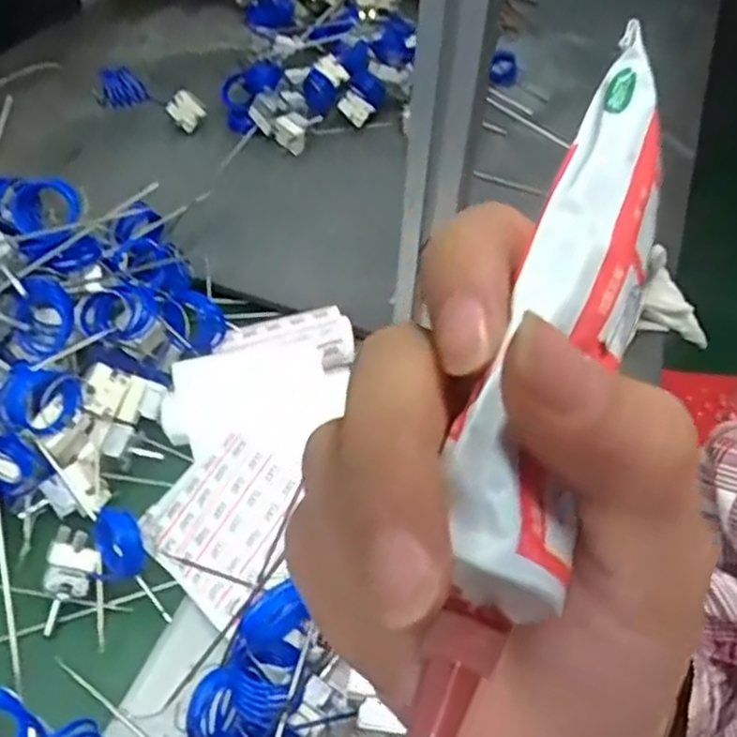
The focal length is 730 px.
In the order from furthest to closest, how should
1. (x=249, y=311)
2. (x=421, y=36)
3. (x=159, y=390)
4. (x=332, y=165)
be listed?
(x=332, y=165) > (x=249, y=311) > (x=159, y=390) > (x=421, y=36)

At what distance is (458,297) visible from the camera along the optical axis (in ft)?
0.39

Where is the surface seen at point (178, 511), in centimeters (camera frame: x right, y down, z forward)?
(-13.1, 9.9, 50.3)

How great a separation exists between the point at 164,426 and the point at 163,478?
0.131ft

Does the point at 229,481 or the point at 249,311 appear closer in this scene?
the point at 229,481

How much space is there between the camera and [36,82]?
2.723ft

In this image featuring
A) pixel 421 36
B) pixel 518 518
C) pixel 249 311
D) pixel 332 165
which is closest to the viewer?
pixel 518 518

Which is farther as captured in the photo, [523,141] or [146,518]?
[523,141]

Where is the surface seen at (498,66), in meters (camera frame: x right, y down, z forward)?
(0.172, -0.401, 0.968)

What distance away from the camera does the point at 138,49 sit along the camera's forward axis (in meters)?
1.04

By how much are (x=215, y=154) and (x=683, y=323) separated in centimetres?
53.3

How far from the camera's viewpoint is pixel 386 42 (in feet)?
2.86

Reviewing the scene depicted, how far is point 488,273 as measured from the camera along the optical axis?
0.390 feet

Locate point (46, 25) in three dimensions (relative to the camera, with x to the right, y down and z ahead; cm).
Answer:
(-49.4, -52.6, 111.8)

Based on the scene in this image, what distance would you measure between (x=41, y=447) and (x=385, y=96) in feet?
1.83

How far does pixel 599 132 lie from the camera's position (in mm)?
133

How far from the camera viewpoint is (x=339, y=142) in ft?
2.76

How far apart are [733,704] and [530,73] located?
90.3 cm

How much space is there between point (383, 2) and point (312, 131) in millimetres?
333

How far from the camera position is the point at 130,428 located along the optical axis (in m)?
0.55

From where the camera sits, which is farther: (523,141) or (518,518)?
(523,141)

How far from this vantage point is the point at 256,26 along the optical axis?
955 millimetres

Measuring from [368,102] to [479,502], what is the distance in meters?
0.80
